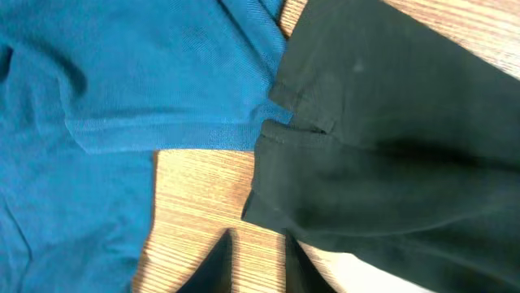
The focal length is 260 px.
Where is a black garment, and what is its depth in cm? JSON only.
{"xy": [387, 179], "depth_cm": 17.2}
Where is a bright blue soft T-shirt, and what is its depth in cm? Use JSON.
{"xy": [136, 76], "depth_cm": 17.0}
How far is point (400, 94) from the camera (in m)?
0.16
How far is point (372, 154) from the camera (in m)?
0.17
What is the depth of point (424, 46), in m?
0.16
